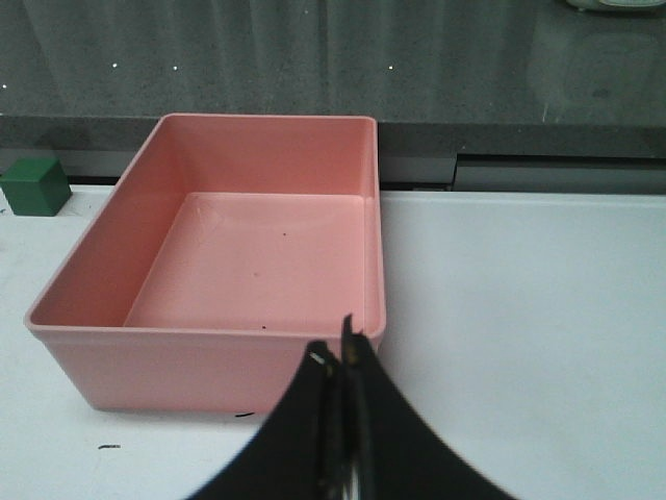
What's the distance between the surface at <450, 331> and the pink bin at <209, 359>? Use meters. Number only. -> 0.221
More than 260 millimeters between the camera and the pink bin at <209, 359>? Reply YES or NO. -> YES
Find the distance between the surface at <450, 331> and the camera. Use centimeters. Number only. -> 46.2
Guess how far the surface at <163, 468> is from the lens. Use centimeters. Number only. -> 36.7
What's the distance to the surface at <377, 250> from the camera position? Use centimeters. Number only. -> 39.1
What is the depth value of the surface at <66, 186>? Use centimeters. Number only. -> 62.5
